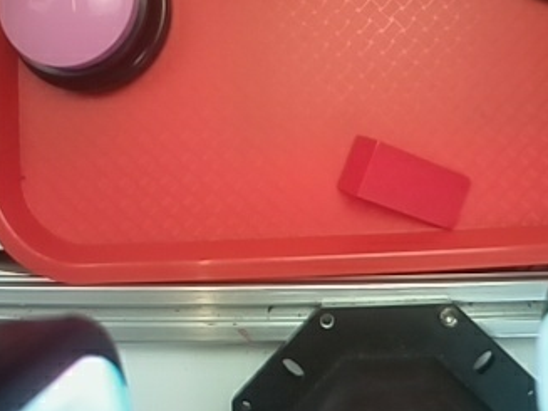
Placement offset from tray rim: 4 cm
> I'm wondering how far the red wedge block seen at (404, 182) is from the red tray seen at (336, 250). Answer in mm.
Around 50 millimeters.
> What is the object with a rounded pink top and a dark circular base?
It appears to be a dome-shaped push button.
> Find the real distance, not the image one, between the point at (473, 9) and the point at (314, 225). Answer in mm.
Around 144 millimeters.
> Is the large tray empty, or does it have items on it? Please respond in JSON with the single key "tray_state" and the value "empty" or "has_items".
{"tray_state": "has_items"}
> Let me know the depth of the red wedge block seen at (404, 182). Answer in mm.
Around 278 millimeters.
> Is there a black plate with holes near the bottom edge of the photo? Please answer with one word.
Yes
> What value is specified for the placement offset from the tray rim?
The specified placement offset from the tray rim is 4 cm.
